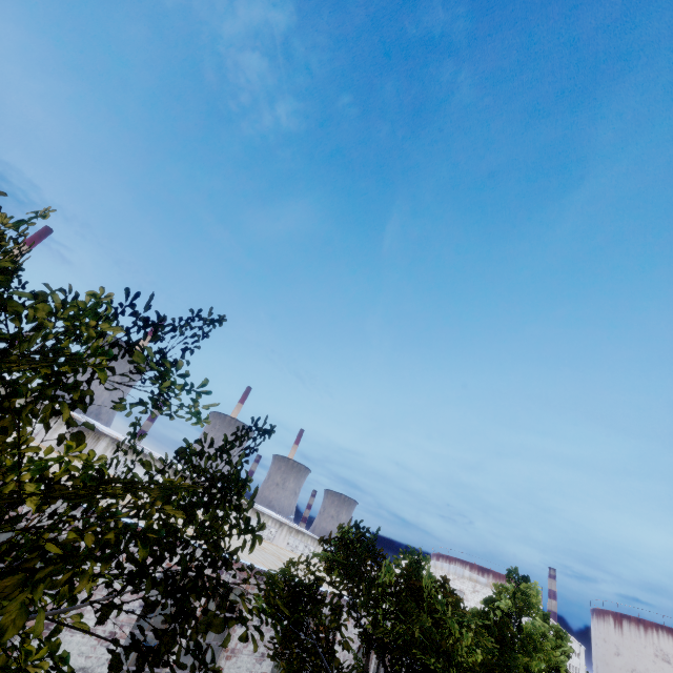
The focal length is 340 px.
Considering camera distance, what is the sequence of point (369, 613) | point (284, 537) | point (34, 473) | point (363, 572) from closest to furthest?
point (34, 473) → point (369, 613) → point (363, 572) → point (284, 537)

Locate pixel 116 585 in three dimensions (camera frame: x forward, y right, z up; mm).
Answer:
(9039, -5918, -6680)

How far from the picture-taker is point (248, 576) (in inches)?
157

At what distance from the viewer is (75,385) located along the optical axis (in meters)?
2.92

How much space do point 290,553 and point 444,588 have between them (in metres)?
13.4

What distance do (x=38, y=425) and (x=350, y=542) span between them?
34.4m

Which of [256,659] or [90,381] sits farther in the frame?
[256,659]

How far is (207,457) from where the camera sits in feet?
16.8

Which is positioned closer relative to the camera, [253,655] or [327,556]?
[327,556]

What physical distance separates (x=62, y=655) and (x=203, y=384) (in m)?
3.00

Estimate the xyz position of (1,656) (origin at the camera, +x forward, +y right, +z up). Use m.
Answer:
(2.86, -2.85, -2.72)

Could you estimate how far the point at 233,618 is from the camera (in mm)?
3314

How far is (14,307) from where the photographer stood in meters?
4.05

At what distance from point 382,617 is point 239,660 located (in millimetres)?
6062

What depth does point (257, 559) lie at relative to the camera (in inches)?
526

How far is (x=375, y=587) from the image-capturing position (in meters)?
8.80

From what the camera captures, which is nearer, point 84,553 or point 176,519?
point 84,553

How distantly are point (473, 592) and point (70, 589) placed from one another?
60.7m

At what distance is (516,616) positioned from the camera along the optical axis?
70.5ft

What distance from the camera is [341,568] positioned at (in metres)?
10.9

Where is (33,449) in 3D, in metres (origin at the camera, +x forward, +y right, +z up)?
(2.54, -2.29, -0.85)

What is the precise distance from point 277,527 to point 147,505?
43.6 m

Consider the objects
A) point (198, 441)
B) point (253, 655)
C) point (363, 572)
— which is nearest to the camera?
point (198, 441)
